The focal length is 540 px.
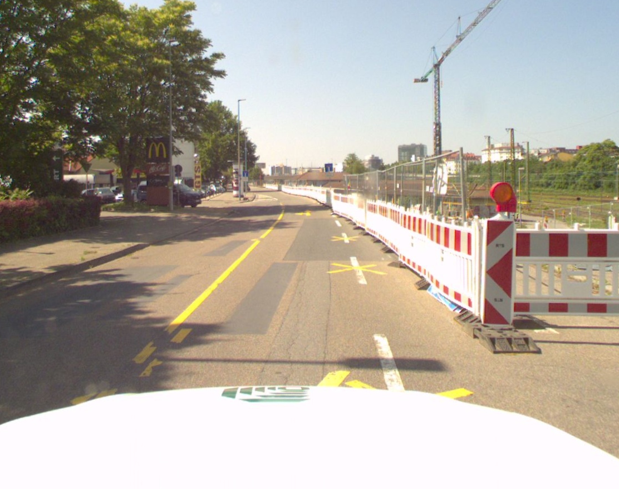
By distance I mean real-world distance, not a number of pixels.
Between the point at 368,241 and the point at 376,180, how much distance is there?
380 cm

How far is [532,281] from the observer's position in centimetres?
887

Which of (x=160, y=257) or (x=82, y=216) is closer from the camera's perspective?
(x=160, y=257)

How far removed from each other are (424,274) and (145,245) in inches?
346

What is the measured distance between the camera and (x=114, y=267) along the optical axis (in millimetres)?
10620

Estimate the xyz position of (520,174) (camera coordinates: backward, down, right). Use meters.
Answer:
(-44.00, -5.63, 16.34)

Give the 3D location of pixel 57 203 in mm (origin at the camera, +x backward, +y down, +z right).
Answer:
(-16170, -1270, -7952)

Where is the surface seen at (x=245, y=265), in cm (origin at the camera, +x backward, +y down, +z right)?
(-1047, 37, -130)

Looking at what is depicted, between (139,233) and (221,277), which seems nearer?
(221,277)

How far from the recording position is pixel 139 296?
7616mm

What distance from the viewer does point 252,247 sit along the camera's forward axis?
1344cm

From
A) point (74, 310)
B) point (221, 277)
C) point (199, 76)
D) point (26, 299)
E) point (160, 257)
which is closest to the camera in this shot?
point (74, 310)

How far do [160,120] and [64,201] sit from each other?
1691cm

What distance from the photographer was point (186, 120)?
33723 mm

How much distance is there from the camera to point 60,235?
16.3 metres

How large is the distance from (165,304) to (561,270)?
6823 millimetres

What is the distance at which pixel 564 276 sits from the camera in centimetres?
935

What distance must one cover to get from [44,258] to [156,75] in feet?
71.3

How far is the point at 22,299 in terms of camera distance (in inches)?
302

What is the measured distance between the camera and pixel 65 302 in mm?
7298

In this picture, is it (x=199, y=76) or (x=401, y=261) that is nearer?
(x=401, y=261)

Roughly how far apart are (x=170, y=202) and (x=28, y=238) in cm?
1913

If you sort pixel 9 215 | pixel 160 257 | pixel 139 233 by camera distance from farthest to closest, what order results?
pixel 139 233 → pixel 9 215 → pixel 160 257
